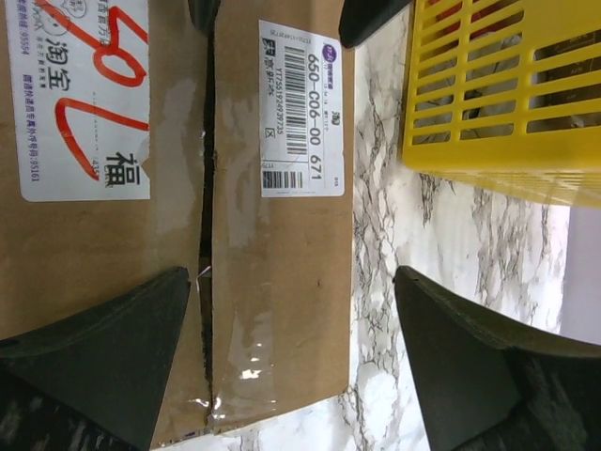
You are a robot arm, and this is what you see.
the box @ (278, 303) depth (from camera) (inches): 6.5
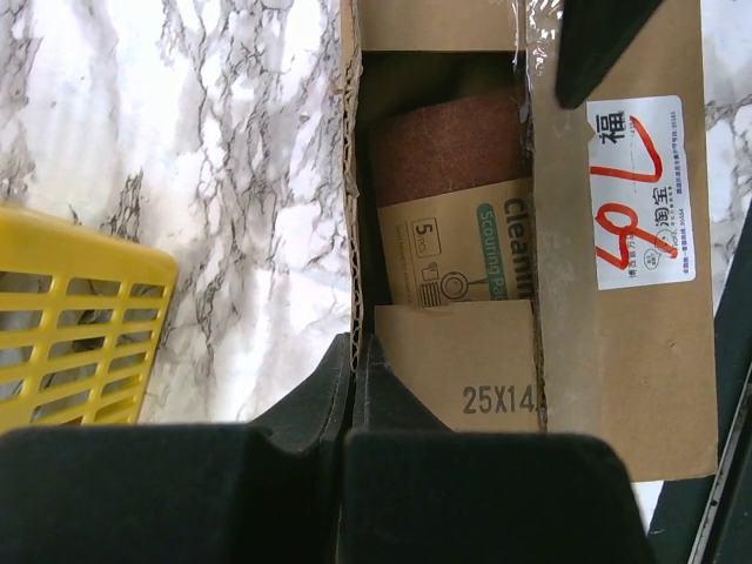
the printed label @ (638, 158) depth (from camera) (inches): 7.2
